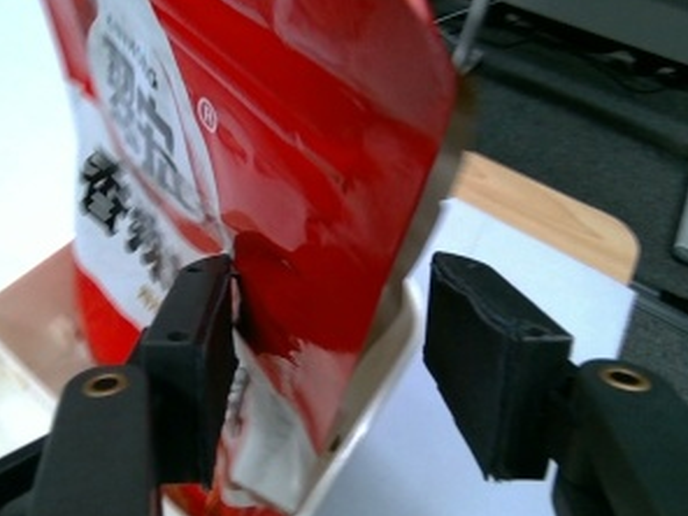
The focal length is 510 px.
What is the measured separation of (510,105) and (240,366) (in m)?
1.715

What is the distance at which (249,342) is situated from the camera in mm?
104

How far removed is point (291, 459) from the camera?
0.356 ft

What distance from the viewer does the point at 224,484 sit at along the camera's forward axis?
0.435ft

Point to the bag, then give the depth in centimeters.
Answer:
(261,131), 8.8 centimeters

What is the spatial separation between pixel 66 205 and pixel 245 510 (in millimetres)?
220

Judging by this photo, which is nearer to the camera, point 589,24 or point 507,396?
point 507,396

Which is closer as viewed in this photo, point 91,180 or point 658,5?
point 91,180

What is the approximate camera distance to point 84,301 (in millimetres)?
186

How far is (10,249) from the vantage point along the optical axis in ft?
0.829

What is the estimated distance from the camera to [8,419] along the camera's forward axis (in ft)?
0.646

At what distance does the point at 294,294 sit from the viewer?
0.094m

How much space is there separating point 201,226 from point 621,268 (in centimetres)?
31.1

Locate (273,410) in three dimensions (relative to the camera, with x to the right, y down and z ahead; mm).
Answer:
(-16, 33, 109)

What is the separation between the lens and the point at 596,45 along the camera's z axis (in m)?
1.887

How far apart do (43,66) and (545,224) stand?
14.82 inches

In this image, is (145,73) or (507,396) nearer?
(507,396)

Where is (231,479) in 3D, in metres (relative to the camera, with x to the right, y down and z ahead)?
(-0.029, 0.058, 0.128)
